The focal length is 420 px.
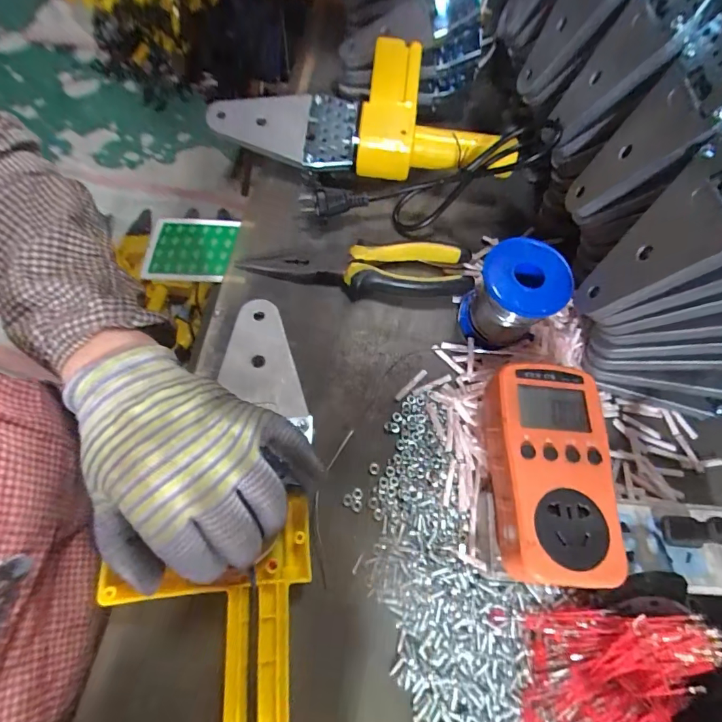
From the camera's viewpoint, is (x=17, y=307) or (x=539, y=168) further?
(x=539, y=168)

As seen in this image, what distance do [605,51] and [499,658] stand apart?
397 mm

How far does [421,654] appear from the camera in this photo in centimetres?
24.8

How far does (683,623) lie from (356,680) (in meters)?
0.188

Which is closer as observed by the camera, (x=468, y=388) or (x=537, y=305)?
(x=537, y=305)

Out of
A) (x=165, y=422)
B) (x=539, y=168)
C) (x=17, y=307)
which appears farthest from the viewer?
(x=539, y=168)

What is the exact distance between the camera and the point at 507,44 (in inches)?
14.84

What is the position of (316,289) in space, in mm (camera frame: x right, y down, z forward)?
(-37, -59, 341)

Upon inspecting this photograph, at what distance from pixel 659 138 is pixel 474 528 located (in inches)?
10.28

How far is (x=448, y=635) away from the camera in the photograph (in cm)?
25.0

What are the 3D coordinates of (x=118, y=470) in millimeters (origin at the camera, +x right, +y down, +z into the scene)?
(-115, 52, 196)

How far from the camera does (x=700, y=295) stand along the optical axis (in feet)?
0.754

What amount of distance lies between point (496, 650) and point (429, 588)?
0.052 meters

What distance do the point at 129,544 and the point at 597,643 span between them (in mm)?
267

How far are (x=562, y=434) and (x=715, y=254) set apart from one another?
118 mm

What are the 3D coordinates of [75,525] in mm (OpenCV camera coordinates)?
(-177, 102, 257)

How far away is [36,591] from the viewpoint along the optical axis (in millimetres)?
224

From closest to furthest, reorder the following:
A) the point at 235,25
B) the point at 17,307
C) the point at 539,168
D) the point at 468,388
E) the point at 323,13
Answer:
the point at 17,307 < the point at 468,388 < the point at 539,168 < the point at 323,13 < the point at 235,25

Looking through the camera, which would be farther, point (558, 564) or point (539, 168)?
point (539, 168)

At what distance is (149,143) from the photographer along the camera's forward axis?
1593 mm

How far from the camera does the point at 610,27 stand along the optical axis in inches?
11.07

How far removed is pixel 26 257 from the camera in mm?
243

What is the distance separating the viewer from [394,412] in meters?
0.308
